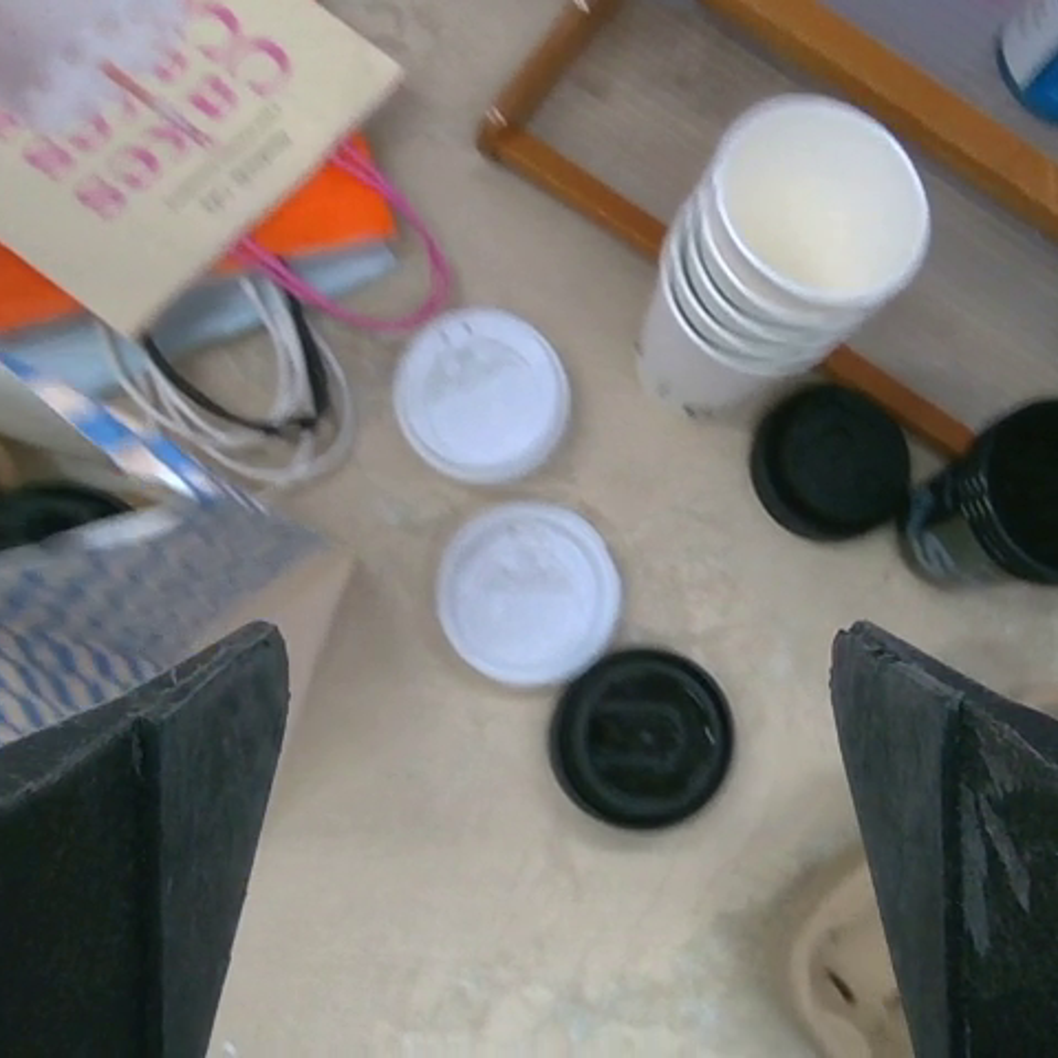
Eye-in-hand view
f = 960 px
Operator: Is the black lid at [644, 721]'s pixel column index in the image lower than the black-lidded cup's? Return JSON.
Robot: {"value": "yes"}
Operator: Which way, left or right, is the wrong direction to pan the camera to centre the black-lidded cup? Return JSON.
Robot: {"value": "left"}
